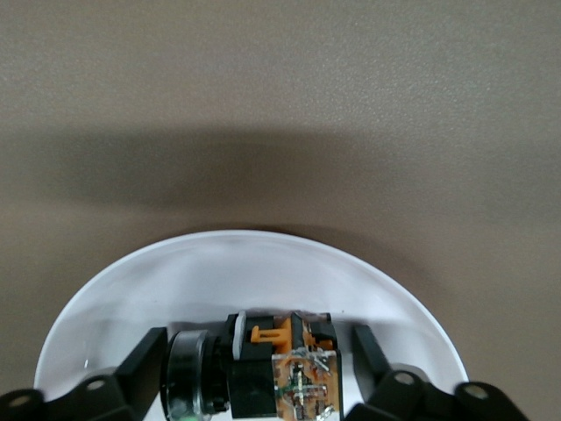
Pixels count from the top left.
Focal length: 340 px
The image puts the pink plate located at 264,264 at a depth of one hundred thirty-four millimetres.
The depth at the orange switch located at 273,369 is one hundred twenty-one millimetres.
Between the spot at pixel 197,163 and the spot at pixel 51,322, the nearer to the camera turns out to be the spot at pixel 197,163.
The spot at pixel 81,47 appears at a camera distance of one hundred twenty-seven millimetres.
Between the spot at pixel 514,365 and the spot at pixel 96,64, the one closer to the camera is the spot at pixel 96,64.
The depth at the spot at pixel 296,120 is one hundred twenty-nine millimetres.
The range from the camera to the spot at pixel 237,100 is one hundred twenty-eight millimetres.
